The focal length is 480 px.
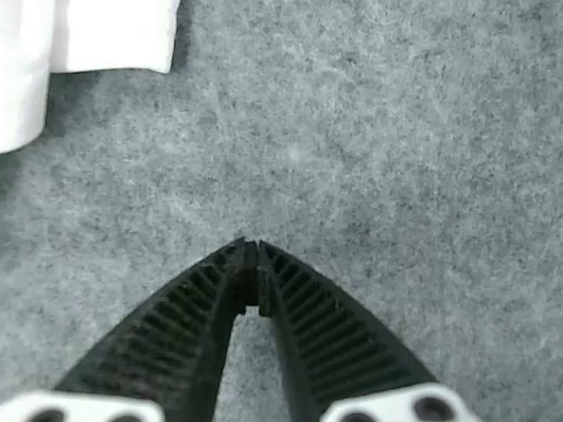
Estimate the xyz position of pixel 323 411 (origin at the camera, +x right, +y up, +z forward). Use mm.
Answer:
(7, -33, 81)

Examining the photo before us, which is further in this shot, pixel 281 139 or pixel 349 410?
pixel 281 139

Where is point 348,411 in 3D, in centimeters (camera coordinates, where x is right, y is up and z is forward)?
(1.0, -3.1, 7.6)

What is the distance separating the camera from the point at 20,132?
13.8cm

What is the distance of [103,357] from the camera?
91mm

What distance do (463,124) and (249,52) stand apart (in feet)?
0.243

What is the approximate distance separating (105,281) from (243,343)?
0.151ft

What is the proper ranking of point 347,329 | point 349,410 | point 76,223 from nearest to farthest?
point 349,410 → point 347,329 → point 76,223

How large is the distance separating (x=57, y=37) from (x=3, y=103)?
0.089 ft

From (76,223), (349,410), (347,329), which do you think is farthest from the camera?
(76,223)

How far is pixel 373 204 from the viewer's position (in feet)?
0.509

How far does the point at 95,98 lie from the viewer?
0.486 ft

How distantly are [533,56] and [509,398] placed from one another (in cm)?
11.3

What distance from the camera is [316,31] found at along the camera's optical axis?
15.3 cm

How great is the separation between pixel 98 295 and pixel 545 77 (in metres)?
0.161

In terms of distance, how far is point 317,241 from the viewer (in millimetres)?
154

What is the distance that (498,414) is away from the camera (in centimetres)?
15.9

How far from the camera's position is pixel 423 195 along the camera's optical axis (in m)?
0.156

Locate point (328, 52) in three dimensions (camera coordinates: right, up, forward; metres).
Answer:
(0.015, 0.051, 0.154)

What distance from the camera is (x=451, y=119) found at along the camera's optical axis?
6.19 inches

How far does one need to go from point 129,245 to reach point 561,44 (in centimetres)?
15.7

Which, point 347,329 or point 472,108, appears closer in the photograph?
point 347,329
